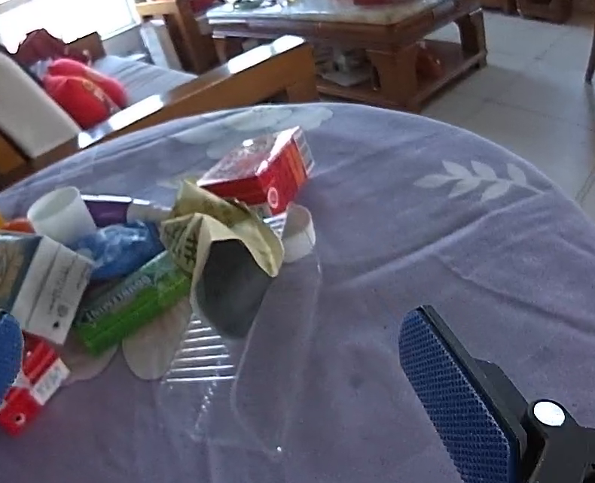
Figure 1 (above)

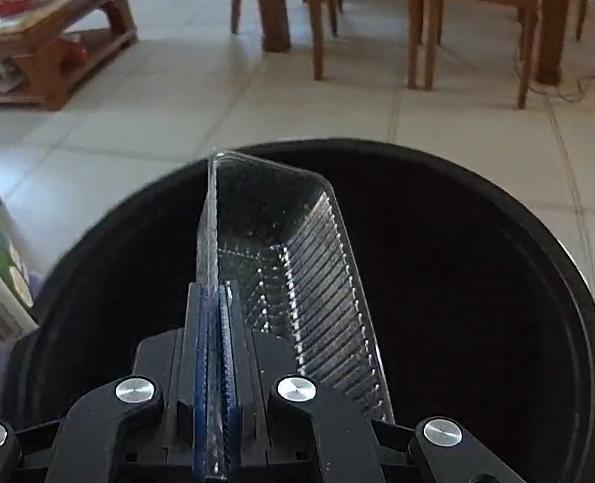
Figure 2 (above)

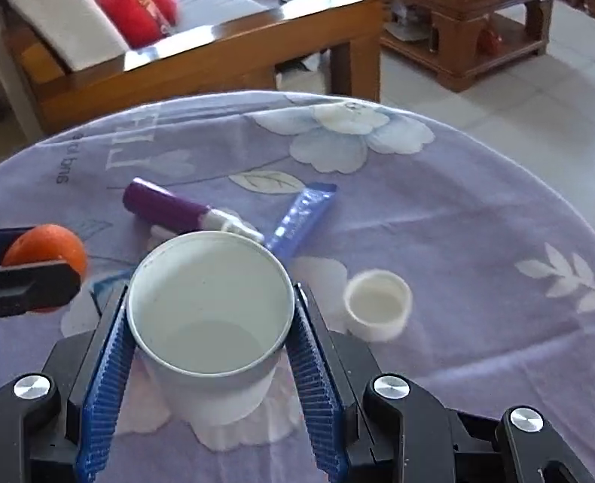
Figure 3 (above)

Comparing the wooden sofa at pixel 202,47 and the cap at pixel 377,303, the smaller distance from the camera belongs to the cap.
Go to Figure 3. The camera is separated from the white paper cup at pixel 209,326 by 113 mm.
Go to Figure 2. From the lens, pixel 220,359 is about 97 mm away.
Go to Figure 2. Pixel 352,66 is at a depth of 1866 mm.
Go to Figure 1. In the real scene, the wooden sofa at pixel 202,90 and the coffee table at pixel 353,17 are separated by 965 mm, point to point.
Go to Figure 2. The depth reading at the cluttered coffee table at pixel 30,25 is 1517 mm.
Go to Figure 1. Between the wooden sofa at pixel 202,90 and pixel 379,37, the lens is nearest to the wooden sofa at pixel 202,90.
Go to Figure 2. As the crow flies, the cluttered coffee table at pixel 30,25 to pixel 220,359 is 1981 mm.
